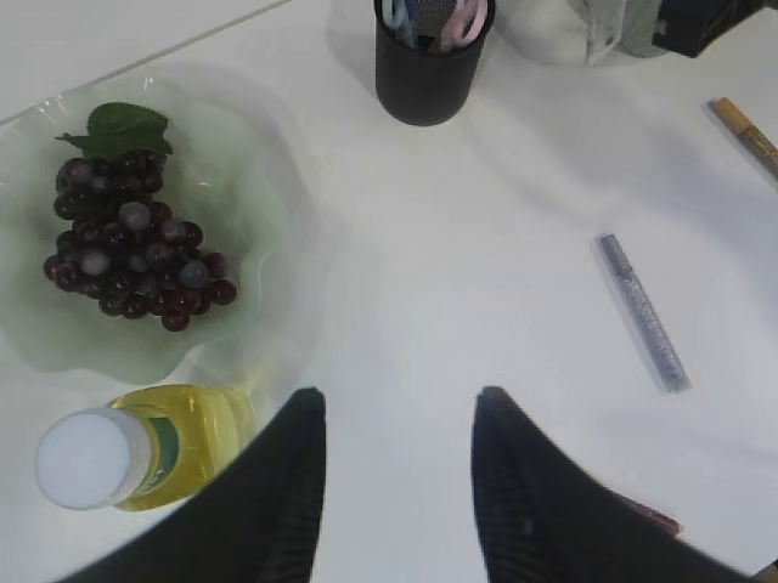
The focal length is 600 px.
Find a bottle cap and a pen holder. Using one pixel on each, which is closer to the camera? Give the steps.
Bottle cap: pixel (92, 460), depth ≈ 24.1 cm
Pen holder: pixel (422, 88), depth ≈ 44.4 cm
Comparison: 24.1 < 44.4
Answer: bottle cap
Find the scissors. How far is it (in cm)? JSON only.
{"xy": [463, 27], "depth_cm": 40.7}
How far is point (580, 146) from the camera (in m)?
0.501
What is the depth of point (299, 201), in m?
0.484
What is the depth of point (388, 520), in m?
0.431
